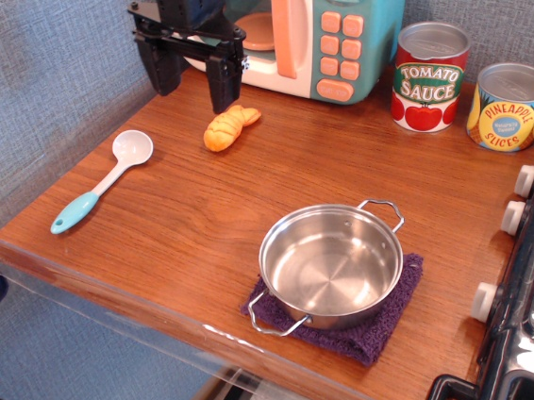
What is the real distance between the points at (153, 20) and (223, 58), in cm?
6.2
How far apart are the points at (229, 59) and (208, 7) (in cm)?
4.1
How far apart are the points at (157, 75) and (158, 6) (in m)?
0.061
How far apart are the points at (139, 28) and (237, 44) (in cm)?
9.1
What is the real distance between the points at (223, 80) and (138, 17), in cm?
8.2
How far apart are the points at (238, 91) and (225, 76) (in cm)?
3.5
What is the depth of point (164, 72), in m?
0.458
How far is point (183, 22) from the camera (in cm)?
40.3
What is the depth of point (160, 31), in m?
0.443
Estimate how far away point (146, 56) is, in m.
0.441
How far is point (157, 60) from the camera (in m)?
0.446
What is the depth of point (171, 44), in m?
0.433
